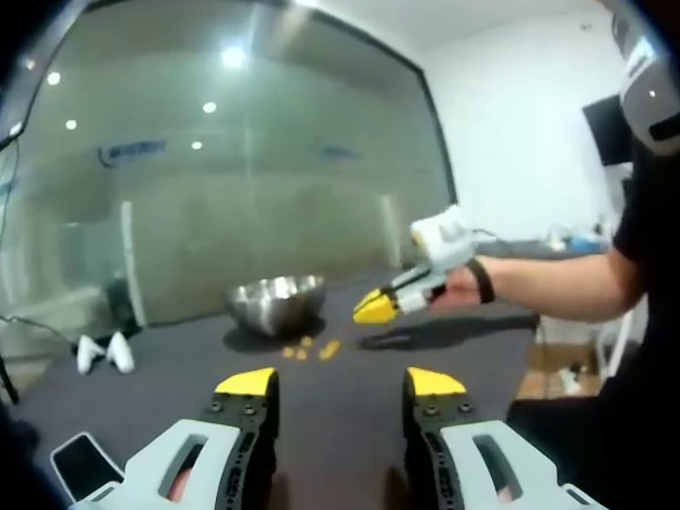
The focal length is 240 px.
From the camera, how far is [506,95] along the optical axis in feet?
3.745

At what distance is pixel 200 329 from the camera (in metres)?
0.479

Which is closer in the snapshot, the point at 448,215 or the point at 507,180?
the point at 448,215

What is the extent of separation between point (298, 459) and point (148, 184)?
0.735 m

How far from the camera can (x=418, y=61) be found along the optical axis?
61.42 inches

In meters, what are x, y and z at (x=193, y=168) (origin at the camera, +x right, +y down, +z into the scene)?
(-0.445, -0.263, 0.589)

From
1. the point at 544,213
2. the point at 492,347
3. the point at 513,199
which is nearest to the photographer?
the point at 492,347

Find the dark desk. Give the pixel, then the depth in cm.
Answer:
(347, 435), 16.0 cm

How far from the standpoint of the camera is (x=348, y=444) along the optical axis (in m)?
0.148

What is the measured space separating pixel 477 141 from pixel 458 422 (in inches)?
74.83

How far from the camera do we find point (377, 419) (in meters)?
0.175

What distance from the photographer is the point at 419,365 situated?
25.5cm

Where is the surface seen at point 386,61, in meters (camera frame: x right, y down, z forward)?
(0.316, -1.335, 1.218)

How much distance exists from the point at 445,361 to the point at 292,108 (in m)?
0.948

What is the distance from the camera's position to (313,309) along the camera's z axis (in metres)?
0.399

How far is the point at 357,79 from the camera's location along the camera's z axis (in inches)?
40.56

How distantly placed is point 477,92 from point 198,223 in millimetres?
2008

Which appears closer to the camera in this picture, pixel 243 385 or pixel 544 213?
pixel 243 385
